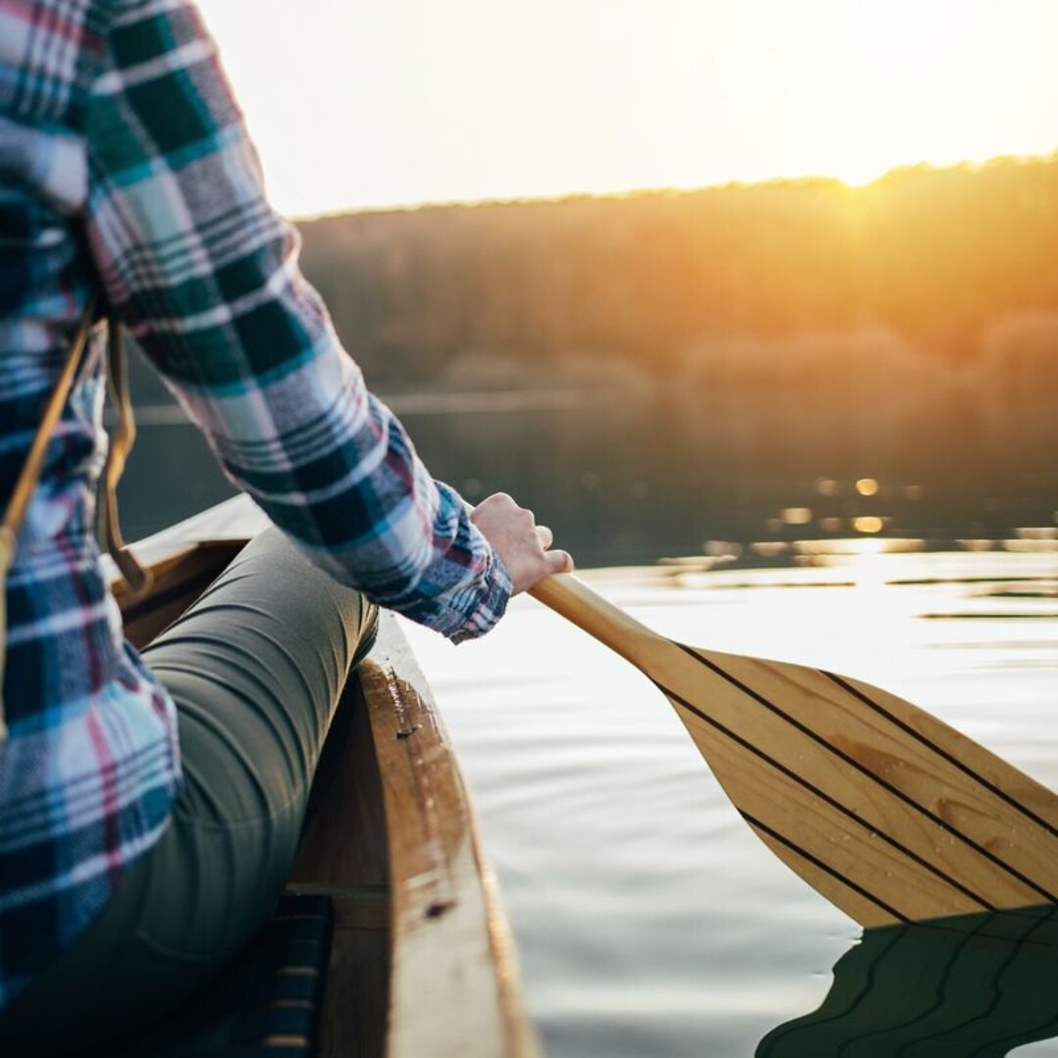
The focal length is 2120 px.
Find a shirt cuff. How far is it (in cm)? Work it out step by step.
Pixel: (486, 603)
Opposite edges: (462, 642), (505, 564)
Size in the image = sqrt((505 - 462)^2 + (642 - 564)^2) = 89 px
Actual size: about 7.0 cm
Depth = focal length * actual size / size in the image = 2120 * 7.0 / 89 = 166.7 cm
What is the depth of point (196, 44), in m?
1.302
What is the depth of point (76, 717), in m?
1.317
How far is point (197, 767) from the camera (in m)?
1.405
